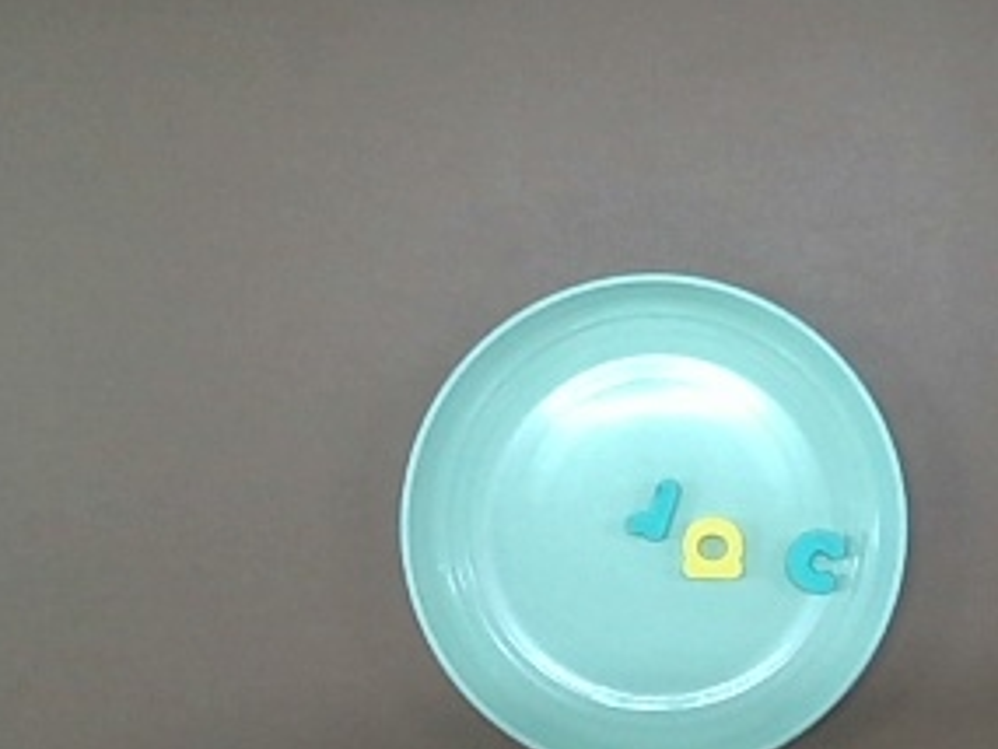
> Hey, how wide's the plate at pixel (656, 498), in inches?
roughly 7.8 inches
